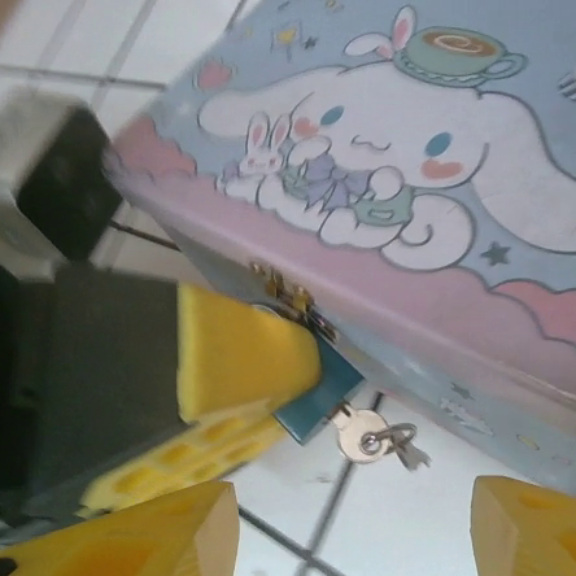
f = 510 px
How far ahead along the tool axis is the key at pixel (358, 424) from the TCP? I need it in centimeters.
4.0 cm
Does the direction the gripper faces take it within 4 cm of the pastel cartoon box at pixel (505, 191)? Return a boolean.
false
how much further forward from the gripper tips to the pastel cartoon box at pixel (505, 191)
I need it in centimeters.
4.6 cm
